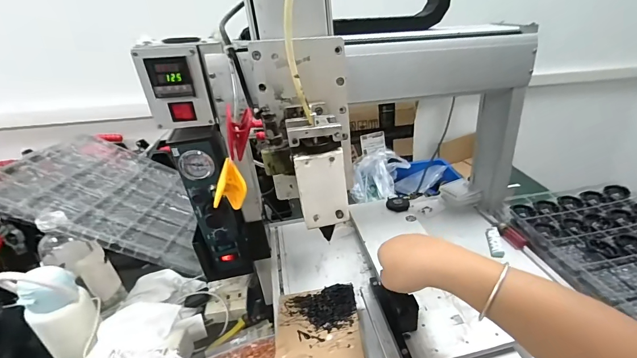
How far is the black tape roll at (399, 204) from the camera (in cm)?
74.2
